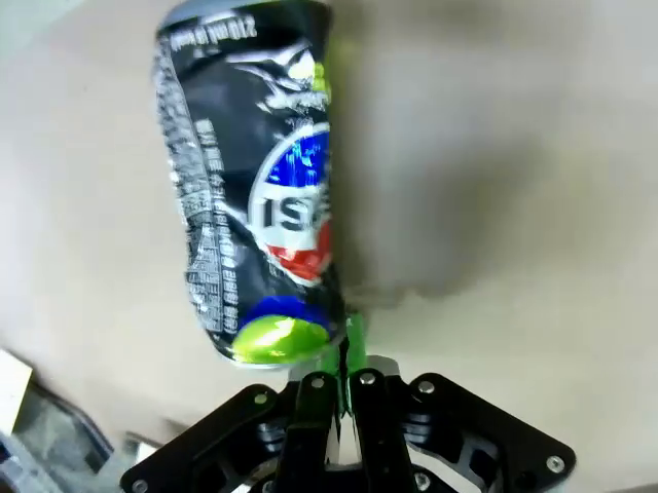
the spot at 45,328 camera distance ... 10.8in
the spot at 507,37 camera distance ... 3.7in
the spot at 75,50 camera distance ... 5.5in
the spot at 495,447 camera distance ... 3.1in
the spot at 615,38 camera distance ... 3.2in
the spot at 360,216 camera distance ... 5.4in
